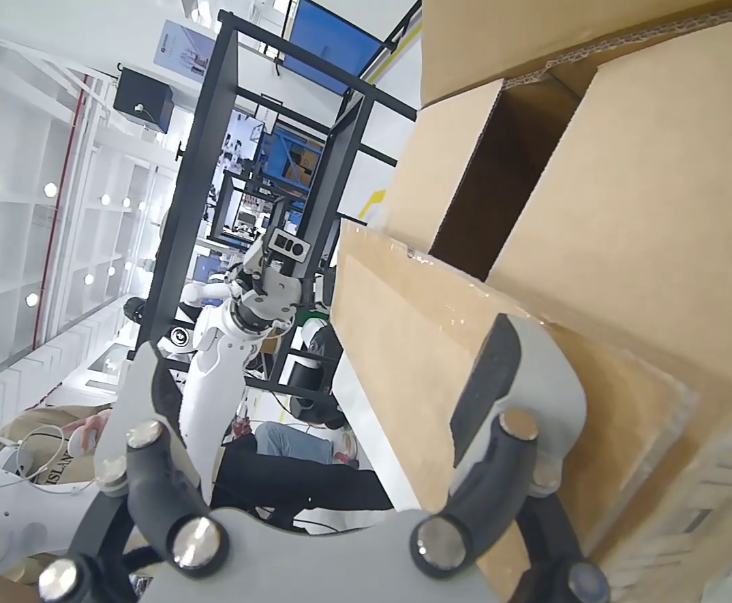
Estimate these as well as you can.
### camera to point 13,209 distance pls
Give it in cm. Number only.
361.5

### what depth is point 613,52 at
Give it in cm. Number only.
14.6

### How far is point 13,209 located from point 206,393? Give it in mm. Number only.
5421

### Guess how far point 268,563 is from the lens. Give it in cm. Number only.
5.2

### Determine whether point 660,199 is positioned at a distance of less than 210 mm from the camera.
Yes.

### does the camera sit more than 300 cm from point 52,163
Yes.

